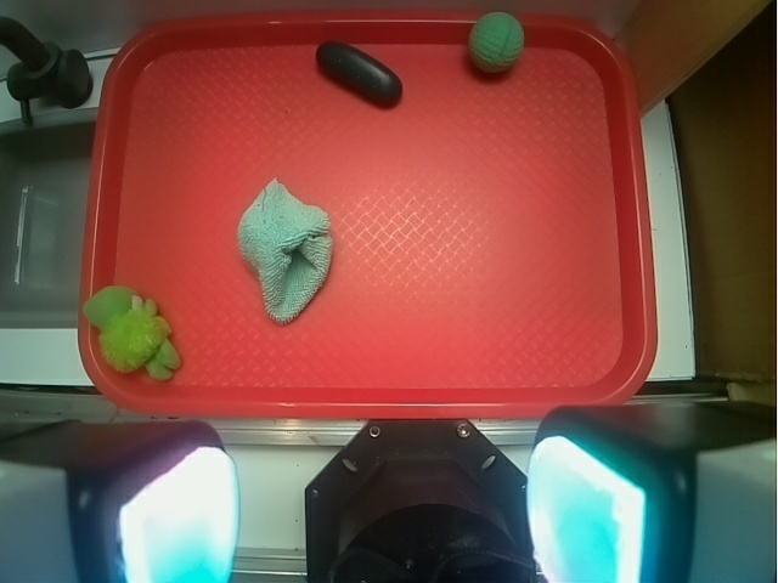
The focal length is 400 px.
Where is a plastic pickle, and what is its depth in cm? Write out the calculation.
Position in the image: (359, 74)
Opposite edges: (318, 49), (401, 97)
Span in pixels = sqrt((401 - 318)^2 + (97 - 49)^2) = 96 px
Physical span ≈ 7.3 cm
Depth = focal length * physical span / span in pixels = 400 * 7.3 / 96 = 30.4 cm
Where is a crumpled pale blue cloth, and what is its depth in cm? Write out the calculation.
Position in the image: (288, 249)
Opposite edges: (240, 219), (323, 285)
Span in pixels = sqrt((323 - 240)^2 + (285 - 219)^2) = 106 px
Physical span ≈ 6.9 cm
Depth = focal length * physical span / span in pixels = 400 * 6.9 / 106 = 26.0 cm
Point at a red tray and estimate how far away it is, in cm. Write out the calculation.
Position in the image: (632, 218)
Opposite edges: (88, 216), (648, 216)
Span in pixels = 648 - 88 = 560 px
Physical span ≈ 41.2 cm
Depth = focal length * physical span / span in pixels = 400 * 41.2 / 560 = 29.4 cm
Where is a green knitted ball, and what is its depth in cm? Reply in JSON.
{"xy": [496, 43], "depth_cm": 27.1}
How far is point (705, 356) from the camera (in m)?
0.278
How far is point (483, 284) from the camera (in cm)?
28.9
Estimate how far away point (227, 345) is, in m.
0.289
